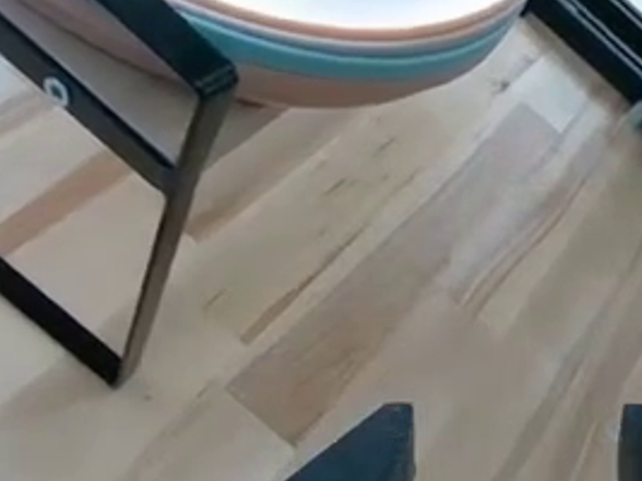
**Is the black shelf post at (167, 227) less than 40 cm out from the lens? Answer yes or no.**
Yes

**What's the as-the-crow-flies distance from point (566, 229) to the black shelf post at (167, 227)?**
Straight line: 302 mm.

